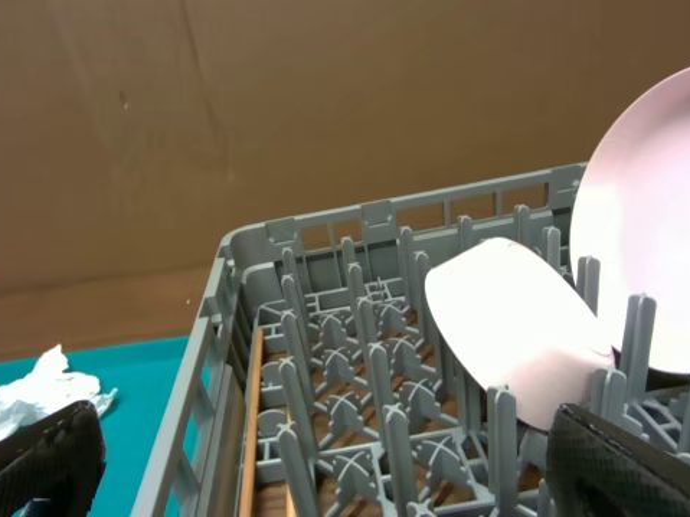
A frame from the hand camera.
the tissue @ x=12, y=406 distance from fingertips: 393mm.
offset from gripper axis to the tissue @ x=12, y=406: Left 257mm, down 200mm.
